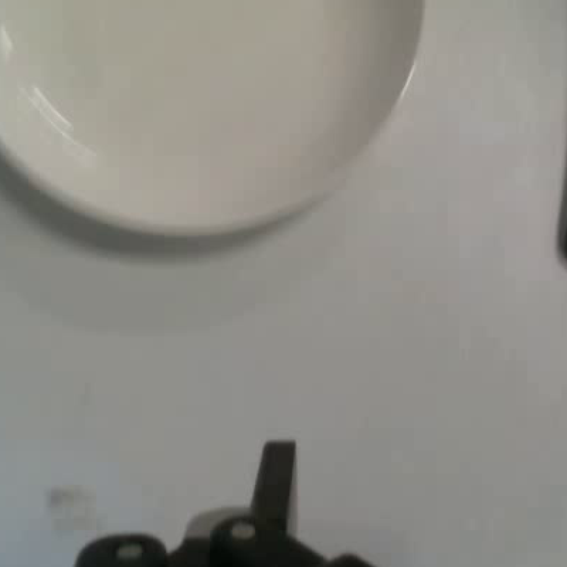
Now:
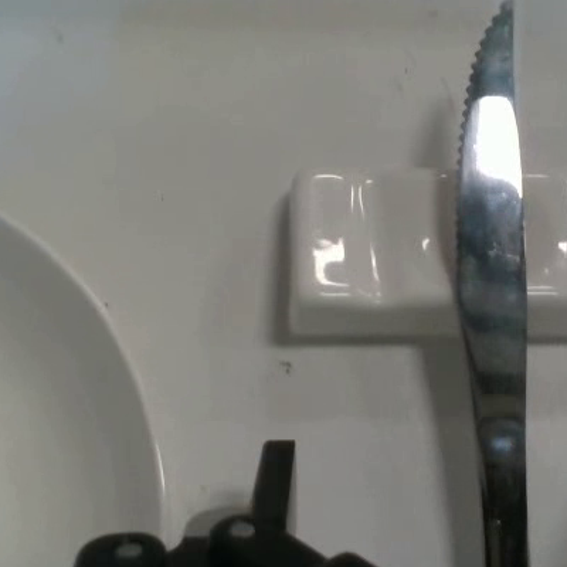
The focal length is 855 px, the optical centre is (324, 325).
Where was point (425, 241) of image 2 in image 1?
out of view
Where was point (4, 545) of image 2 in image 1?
[306, 26]
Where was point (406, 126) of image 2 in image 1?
out of view
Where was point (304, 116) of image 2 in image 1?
out of view
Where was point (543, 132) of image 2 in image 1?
out of view
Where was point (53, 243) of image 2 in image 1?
out of view
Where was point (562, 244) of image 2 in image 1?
out of view
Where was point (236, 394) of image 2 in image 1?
out of view
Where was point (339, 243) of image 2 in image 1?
out of view
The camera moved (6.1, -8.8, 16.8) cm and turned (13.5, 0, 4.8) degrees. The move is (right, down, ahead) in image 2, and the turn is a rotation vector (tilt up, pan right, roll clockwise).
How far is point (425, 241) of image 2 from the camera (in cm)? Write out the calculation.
Same point in image 1: out of view, so can't triangulate
Depth ≈ 22.0 cm
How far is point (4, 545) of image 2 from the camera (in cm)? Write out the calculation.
Same point in image 1: (306, 26)
Lens distortion: small
Without the rotation = (306, 26) rotated by (-13.5, 0, -4.8) degrees = (291, 241)
Parallax in y = 241 - 545 = -304 px
Pixels from centre = 241 - 325 = -84 px
Depth = (focal length · move down - pixels from centre · move ahead) / parallax = (855 · (-8.8) - (-84) · 16.8) / (-304) = (-7524 - (-1411.2)) / (-304) = -6112.8 / (-304) = 20.1 cm
